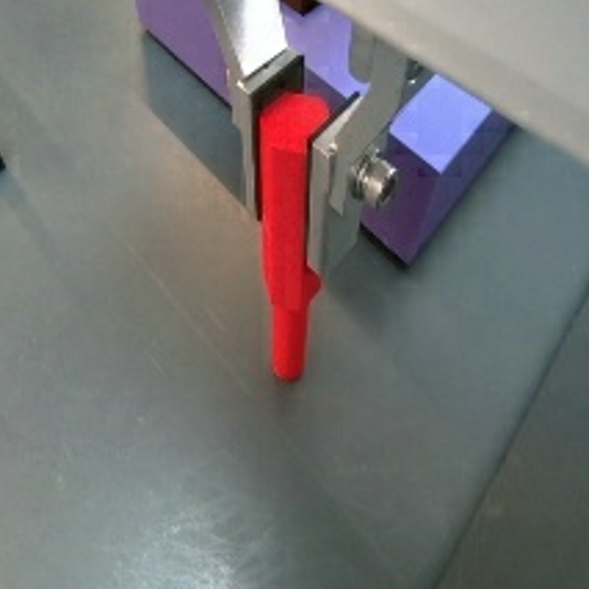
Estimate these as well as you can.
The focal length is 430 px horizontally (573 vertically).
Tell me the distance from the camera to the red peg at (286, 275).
0.158 metres or so.
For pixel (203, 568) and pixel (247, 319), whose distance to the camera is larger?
Probably pixel (247, 319).
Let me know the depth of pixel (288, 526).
Maybe 0.172 metres.
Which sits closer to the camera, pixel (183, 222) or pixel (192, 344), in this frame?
Pixel (192, 344).
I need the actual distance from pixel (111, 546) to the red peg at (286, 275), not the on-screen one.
The distance is about 0.105 metres.
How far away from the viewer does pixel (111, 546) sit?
That's 0.163 metres.
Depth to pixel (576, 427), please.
Around 0.173 metres.
